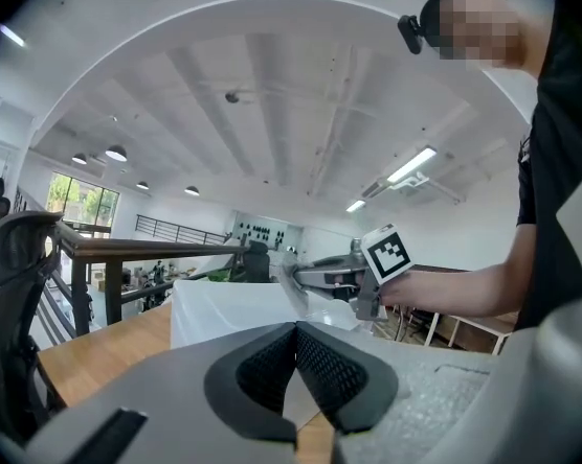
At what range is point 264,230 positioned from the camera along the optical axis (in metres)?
6.257

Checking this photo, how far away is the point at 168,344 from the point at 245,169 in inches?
245.89

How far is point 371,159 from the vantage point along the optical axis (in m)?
3.244

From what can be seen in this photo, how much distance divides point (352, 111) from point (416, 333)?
14.343ft

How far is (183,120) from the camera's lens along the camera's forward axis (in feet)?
10.959

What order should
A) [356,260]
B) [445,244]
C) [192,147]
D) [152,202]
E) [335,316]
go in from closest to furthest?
[356,260], [335,316], [445,244], [192,147], [152,202]

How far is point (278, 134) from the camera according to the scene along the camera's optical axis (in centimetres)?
348.1

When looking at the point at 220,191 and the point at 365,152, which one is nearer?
the point at 365,152

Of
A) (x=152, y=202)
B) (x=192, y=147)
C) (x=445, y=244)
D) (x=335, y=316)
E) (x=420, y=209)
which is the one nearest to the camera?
(x=335, y=316)

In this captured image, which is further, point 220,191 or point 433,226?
point 220,191

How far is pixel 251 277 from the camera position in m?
1.870

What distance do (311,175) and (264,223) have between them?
8.635 ft

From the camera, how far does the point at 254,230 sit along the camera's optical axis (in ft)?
20.509

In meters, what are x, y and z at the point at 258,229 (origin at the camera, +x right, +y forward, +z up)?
(-1.313, 6.258, 0.109)

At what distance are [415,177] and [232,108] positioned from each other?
3.970 metres

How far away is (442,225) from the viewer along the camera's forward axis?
2.740 metres

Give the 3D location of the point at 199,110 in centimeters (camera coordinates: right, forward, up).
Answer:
(-220.2, 303.3, 295.3)

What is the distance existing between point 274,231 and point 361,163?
13.000ft

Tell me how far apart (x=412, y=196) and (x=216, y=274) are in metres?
4.677

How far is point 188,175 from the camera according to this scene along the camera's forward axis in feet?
20.085

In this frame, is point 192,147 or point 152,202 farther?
point 152,202

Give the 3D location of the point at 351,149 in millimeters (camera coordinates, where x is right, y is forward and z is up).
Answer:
(1314, 3190, 1839)

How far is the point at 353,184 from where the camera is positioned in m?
4.613
